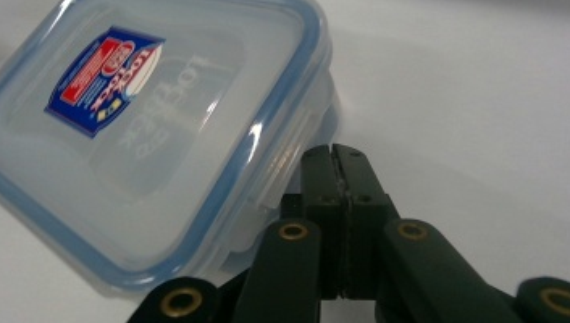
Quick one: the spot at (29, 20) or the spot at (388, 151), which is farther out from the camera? the spot at (29, 20)
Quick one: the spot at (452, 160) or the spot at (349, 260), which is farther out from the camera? the spot at (452, 160)
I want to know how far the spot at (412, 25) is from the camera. 14.6 cm
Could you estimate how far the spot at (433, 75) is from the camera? 13.3 cm
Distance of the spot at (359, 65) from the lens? 14.7 cm
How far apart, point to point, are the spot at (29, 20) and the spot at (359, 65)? 25.7 cm
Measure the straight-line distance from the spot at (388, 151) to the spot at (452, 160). 2.2 cm
